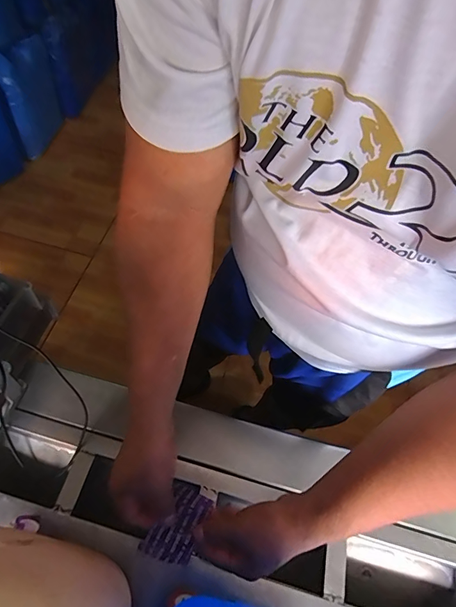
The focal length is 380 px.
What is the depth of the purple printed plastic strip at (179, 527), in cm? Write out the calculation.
Edges: (199, 485), (162, 562)
Real size ≈ 9.2 cm
Size in pixels = √((199 − 162)² + (562 − 485)²) = 85 px
Depth = focal length × real size / size in pixels = 380 × 9.2 / 85 = 41.1 cm
